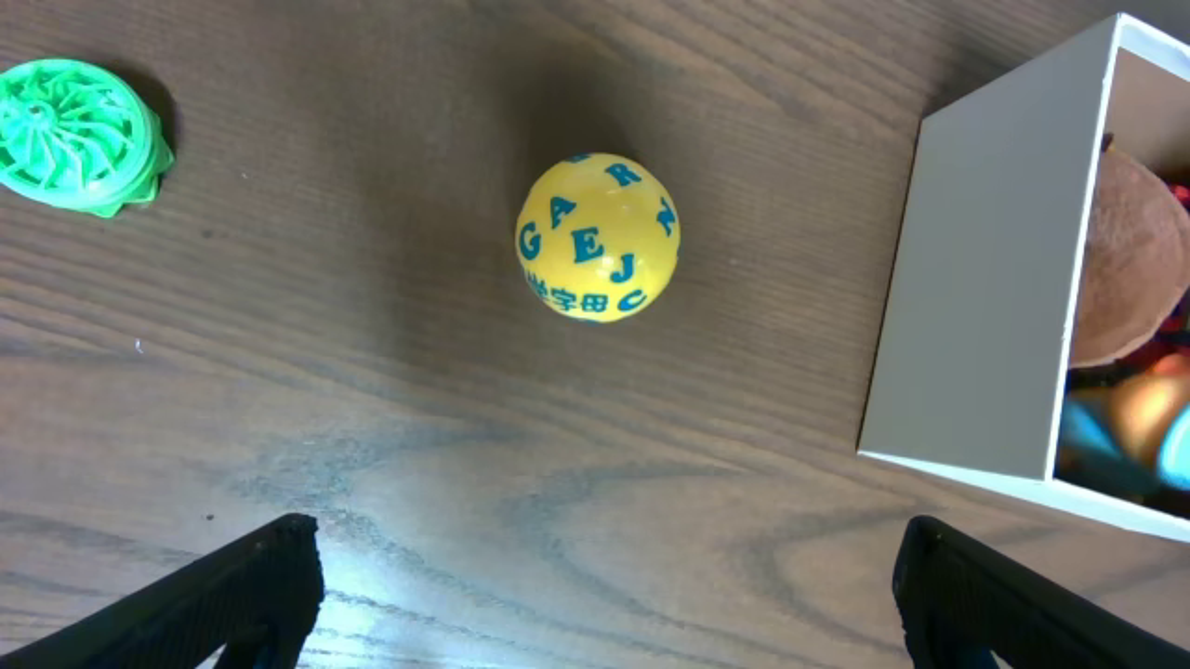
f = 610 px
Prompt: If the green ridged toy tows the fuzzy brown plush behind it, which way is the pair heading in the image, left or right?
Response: left

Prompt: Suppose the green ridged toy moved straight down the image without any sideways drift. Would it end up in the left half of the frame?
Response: yes

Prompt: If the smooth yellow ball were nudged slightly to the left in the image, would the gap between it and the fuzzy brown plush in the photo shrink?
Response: no

